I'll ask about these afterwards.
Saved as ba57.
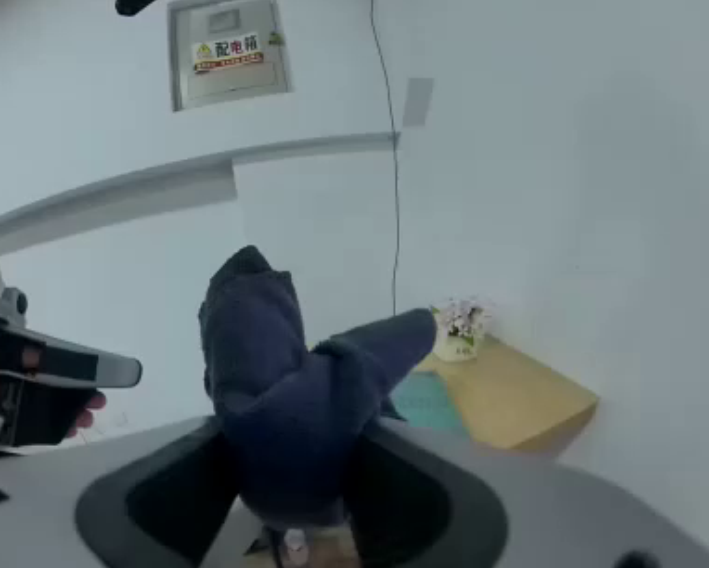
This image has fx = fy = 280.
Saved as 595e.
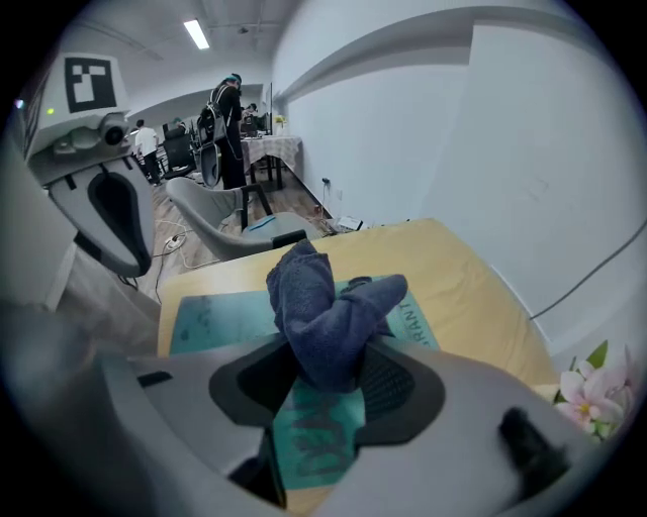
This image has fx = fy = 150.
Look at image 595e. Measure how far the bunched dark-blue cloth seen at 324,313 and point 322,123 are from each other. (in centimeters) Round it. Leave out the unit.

179

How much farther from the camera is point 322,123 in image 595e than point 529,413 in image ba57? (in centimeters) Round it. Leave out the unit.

69

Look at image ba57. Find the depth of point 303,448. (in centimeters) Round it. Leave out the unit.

8

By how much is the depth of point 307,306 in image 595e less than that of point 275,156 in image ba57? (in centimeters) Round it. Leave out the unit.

90

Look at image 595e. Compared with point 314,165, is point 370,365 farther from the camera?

No.

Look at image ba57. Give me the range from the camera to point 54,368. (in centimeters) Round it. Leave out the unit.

11

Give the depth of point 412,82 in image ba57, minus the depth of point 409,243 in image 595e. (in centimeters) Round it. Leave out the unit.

64

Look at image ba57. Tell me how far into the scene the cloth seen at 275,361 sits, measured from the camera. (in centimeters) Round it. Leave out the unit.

10

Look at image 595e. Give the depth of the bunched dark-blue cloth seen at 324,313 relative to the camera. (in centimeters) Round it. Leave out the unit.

9

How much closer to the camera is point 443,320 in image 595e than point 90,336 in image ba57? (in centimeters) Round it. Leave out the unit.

77

